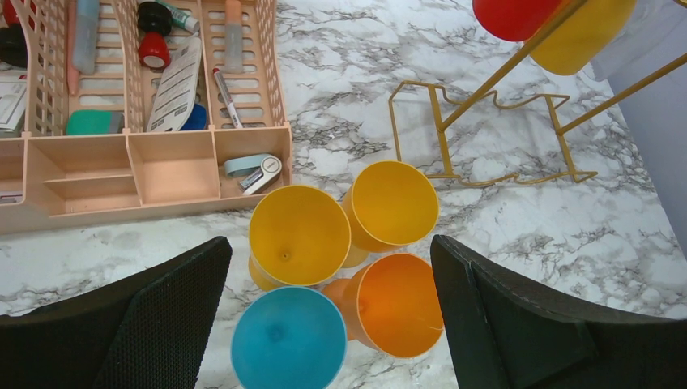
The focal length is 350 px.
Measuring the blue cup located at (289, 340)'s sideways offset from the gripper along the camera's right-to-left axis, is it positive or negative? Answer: positive
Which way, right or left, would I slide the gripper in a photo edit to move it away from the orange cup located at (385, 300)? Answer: left
